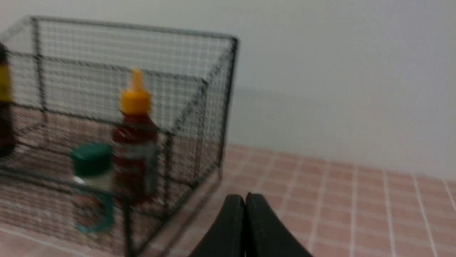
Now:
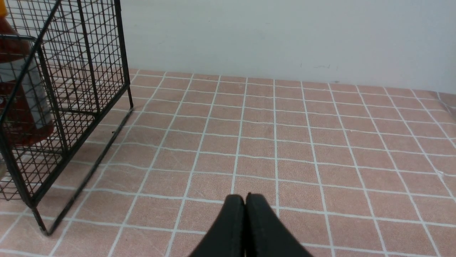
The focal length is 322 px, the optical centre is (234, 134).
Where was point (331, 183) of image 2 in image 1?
out of view
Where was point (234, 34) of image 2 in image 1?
[320, 122]
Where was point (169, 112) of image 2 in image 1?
[251, 187]
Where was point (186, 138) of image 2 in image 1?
hidden
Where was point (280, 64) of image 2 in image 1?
[363, 154]
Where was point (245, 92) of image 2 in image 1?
[326, 178]
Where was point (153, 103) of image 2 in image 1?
[237, 176]
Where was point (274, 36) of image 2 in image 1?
[360, 128]
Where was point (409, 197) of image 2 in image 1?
out of view
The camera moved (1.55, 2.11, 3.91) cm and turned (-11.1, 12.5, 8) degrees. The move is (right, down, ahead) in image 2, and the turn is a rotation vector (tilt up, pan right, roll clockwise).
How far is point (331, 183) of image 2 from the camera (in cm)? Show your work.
Match in image 1: out of view, so can't triangulate
Estimated depth ~ 37.5 cm
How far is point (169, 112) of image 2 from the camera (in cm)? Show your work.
Match in image 1: (251, 187)
Lens distortion: small
With the camera's turn undone = (251, 187) rotated by (11.1, -12.5, -8) degrees = (183, 126)
Parallax in x = 183 - 169 = 14 px
Pixels from centre = 183 - 234 = -51 px
Depth = (focal length * move right - pixels from centre * move ahead) / parallax = (322 * 1.55 - (-51) * 3.91) / 14 = (499.1 - (-199.41)) / 14 = 698.51 / 14 = 49.9 cm
